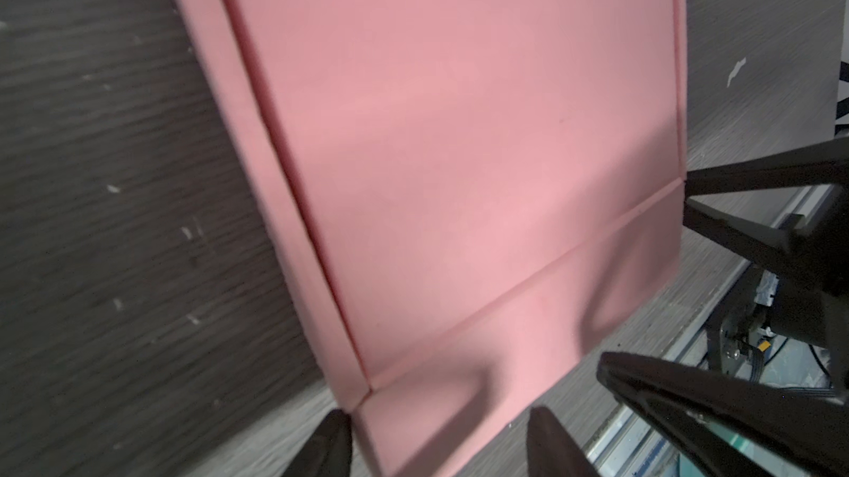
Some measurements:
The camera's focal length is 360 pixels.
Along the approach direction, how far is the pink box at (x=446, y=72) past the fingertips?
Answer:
2.4 centimetres
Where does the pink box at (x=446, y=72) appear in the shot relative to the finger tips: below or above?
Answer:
above
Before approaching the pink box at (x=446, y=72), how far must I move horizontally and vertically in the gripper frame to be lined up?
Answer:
right by 0.3 centimetres, up by 8.1 centimetres
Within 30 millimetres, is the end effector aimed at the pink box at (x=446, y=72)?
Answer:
no
